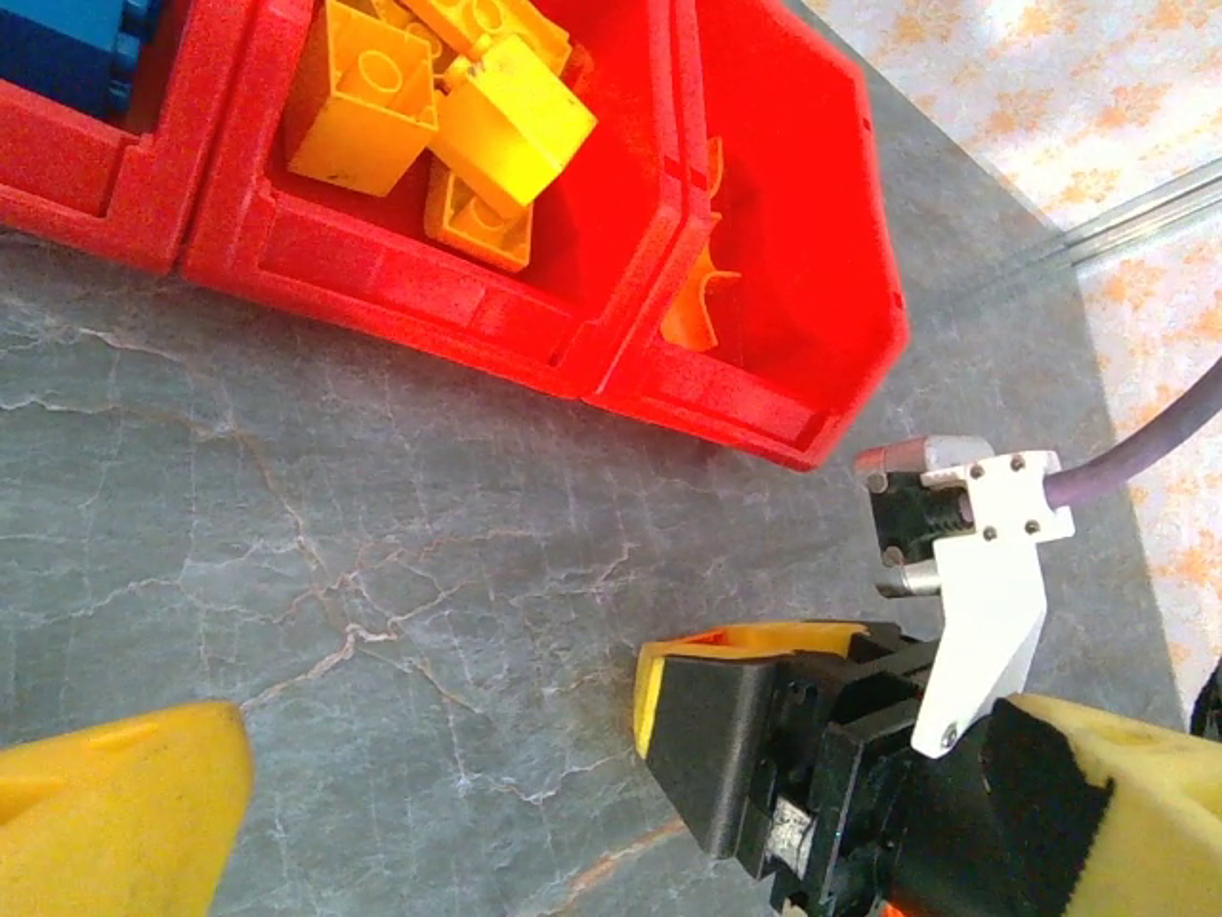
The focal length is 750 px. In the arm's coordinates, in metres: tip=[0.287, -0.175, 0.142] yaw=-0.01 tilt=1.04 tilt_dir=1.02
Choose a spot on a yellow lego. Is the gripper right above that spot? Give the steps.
Yellow lego: at (363, 100)
Spot straight below the gripper: (277, 750)
Gap right in the picture ≈ -0.015 m, ignoring height (the point only appears right of the landing spot because of the viewpoint)
Gap up in the picture ≈ 0.171 m
Picture right, in the arm's axes = (cos(yaw), sin(yaw)) = (cos(-0.01), sin(-0.01)) = (1.000, -0.010)
Picture up, in the arm's axes = (-sin(yaw), cos(yaw)) = (0.010, 1.000)
Move = gap right × picture right + gap up × picture up = -0.015 × (1.000, -0.010) + 0.171 × (0.010, 1.000) = (-0.013, 0.171) m
Goal = tip + move = (0.287, -0.175) + (-0.013, 0.171) = (0.274, -0.004) m
Distance to move = √((-0.013)² + 0.171²) = 0.171 m
Lined up (within 0.02 m)? 0.171 ≥ 0.02, so no
